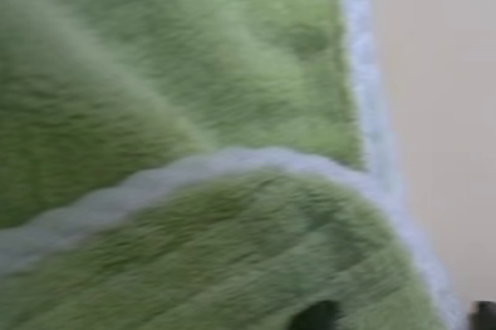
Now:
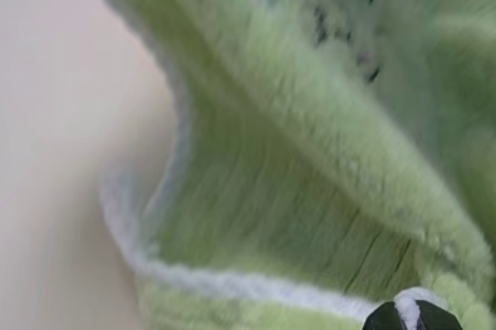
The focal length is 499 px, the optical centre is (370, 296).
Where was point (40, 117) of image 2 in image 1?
out of view
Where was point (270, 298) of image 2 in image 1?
out of view
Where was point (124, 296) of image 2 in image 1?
out of view
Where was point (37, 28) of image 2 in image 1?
out of view
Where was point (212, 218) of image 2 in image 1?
out of view
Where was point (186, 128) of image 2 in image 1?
out of view
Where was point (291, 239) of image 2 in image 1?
out of view
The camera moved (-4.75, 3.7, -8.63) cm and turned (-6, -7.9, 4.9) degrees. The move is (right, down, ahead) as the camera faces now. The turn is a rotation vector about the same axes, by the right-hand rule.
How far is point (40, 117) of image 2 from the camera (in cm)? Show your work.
Same point in image 1: out of view, so can't triangulate
Depth by eye ≈ 29.5 cm
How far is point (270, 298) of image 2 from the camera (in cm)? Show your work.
Same point in image 1: out of view, so can't triangulate
Depth by eye ≈ 17.8 cm
